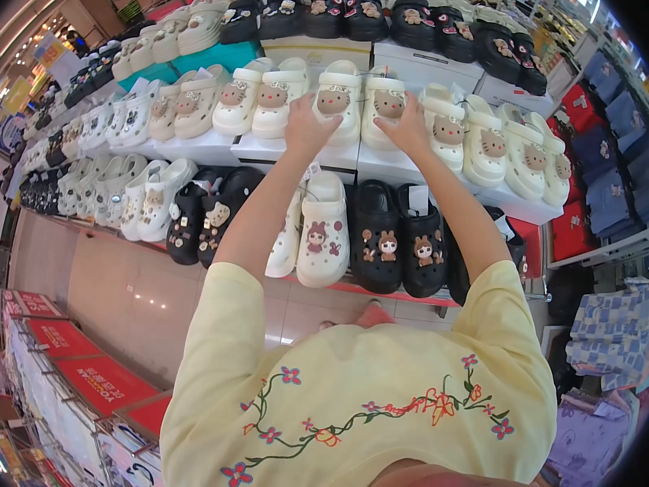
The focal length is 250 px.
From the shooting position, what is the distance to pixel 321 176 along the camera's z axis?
0.56m

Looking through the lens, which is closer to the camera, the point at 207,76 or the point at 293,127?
the point at 293,127

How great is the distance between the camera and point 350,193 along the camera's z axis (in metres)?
0.61

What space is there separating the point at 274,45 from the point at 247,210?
21.12 inches

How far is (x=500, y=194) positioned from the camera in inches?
18.12

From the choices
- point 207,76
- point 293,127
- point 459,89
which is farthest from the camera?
point 207,76

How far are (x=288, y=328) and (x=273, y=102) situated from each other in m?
1.17

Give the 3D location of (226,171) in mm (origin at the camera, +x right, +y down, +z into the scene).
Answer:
(-245, -183, 579)

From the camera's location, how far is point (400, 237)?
0.47 m

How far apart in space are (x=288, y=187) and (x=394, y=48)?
1.519ft

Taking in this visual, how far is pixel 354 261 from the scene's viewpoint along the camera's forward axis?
1.676ft

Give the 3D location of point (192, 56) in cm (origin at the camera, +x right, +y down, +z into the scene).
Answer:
(-37.6, -55.9, 50.4)

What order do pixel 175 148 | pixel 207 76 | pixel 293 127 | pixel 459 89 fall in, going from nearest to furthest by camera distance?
pixel 293 127 → pixel 459 89 → pixel 207 76 → pixel 175 148

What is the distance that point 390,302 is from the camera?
1.33 metres

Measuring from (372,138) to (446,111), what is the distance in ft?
0.56

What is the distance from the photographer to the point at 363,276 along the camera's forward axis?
0.50 metres

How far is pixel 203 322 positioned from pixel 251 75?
1.725ft

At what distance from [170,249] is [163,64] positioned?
62.1 centimetres

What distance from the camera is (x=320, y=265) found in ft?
1.57

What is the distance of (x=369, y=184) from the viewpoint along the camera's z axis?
52.8 cm

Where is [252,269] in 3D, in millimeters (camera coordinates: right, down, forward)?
(-92, 33, 307)

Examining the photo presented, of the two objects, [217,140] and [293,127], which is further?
[217,140]
